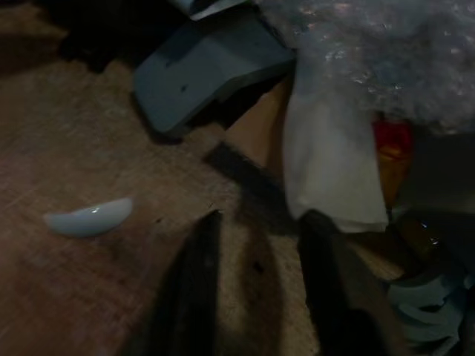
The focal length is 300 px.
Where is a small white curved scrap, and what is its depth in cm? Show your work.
Position in the image: (87, 218)
Endpoints: (87, 207), (93, 236)
Span in the image = sqrt((93 - 87)^2 + (236 - 207)^2) = 30 px
Real span: about 1.3 cm
Distance = focal length * real span / span in the image = 300 * 1.3 / 30 = 13.0 cm
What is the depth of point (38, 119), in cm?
15.6
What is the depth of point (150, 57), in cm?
15.1
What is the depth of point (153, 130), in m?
0.16
